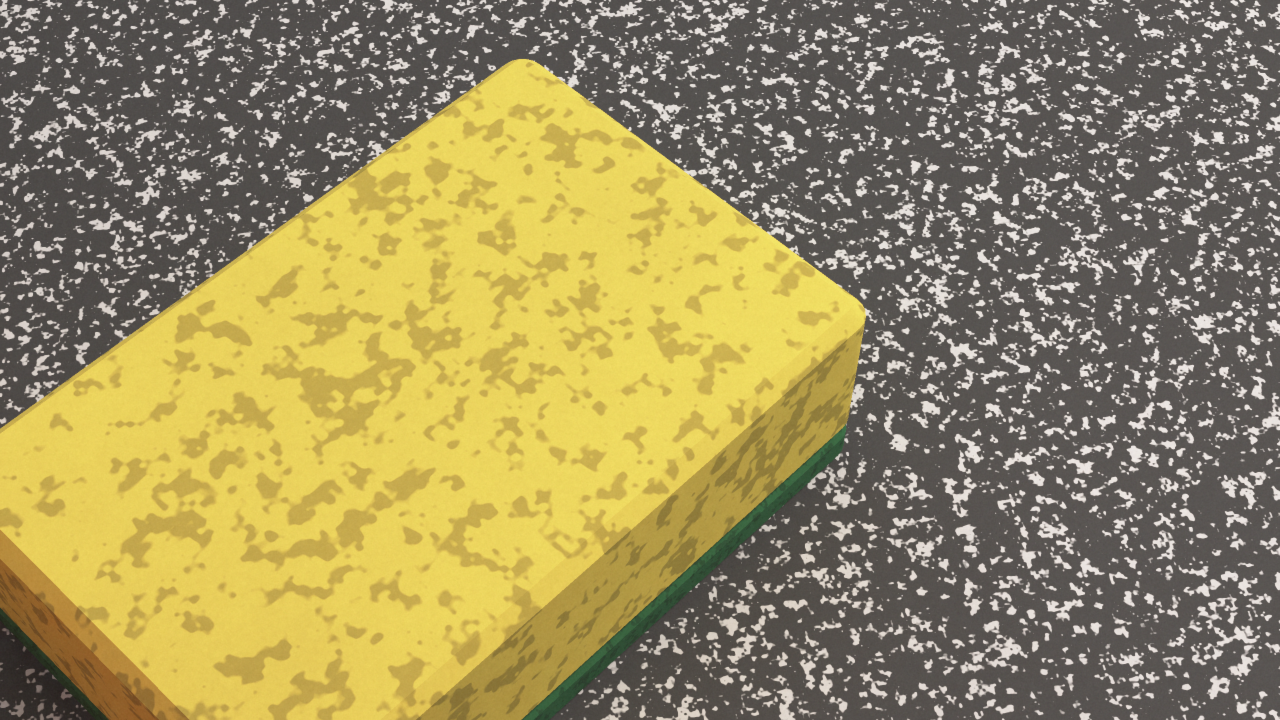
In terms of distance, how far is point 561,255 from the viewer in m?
0.274

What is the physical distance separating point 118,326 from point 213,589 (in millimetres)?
74

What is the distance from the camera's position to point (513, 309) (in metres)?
0.269

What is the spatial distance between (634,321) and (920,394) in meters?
0.054

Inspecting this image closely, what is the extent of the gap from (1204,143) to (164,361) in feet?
0.543

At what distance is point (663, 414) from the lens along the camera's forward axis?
0.260 metres

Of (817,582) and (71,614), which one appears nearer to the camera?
(71,614)

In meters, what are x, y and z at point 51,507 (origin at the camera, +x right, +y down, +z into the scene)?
(-0.070, 0.017, 0.251)

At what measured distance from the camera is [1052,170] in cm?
32.7

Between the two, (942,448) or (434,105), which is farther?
(434,105)

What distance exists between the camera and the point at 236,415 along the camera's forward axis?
0.259 metres

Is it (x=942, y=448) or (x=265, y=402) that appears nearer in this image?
(x=265, y=402)

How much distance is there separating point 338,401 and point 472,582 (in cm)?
3.1

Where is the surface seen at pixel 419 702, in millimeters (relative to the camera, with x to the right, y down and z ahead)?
(-25, 38, 238)

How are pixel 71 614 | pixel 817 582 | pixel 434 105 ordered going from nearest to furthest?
pixel 71 614
pixel 817 582
pixel 434 105

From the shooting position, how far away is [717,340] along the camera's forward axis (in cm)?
26.7

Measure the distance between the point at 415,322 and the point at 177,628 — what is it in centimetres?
5.0

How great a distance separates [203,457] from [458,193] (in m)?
0.051

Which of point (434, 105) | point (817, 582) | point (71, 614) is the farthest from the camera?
point (434, 105)

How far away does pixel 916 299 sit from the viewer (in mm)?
312

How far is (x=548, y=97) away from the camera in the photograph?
0.290m

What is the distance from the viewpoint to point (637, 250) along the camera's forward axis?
0.275 m

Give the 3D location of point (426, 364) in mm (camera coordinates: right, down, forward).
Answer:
(-27, 1, 264)
